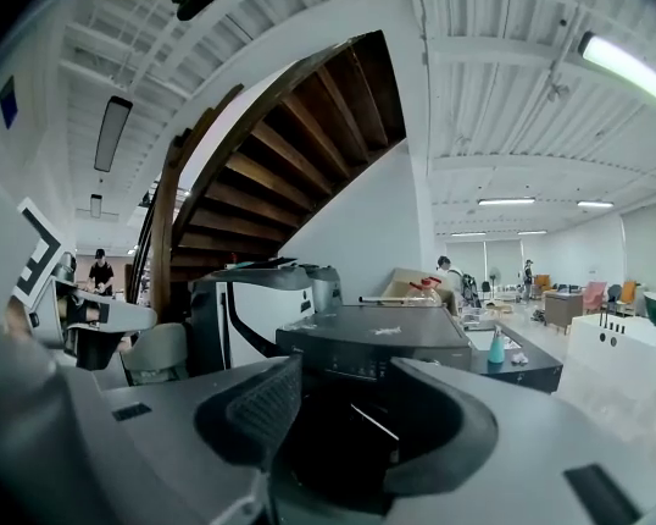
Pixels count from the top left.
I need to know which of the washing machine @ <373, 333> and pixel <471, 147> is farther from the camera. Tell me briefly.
Comparing pixel <471, 147> and the washing machine @ <373, 333>, the more distant object is pixel <471, 147>.
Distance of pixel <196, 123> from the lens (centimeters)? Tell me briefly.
Looking through the camera, pixel <196, 123> is about 115 cm away.
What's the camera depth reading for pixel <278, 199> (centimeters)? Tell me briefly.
In camera coordinates, pixel <278, 199> has a depth of 179 cm.
